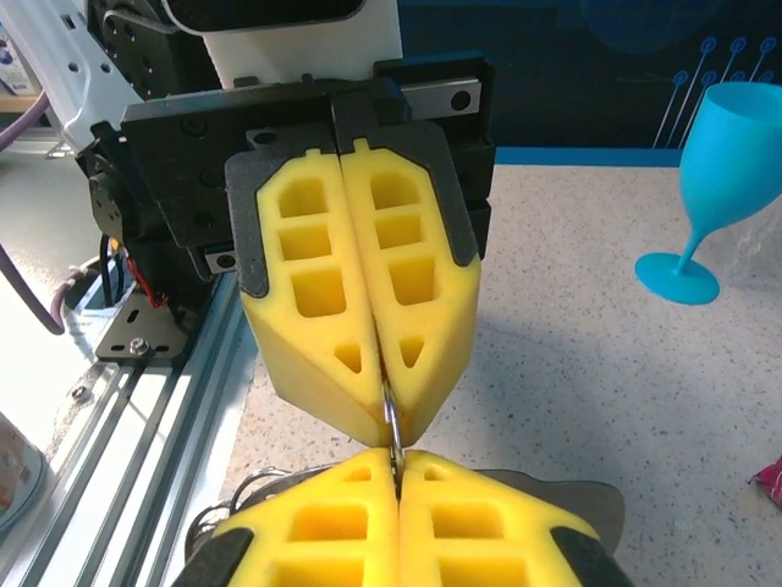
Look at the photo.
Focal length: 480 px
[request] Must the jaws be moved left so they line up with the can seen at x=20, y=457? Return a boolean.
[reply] True
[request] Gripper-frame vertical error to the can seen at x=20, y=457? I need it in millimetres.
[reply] Go 136 millimeters down.
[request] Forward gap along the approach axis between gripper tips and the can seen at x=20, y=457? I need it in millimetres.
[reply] Around 140 millimeters forward.
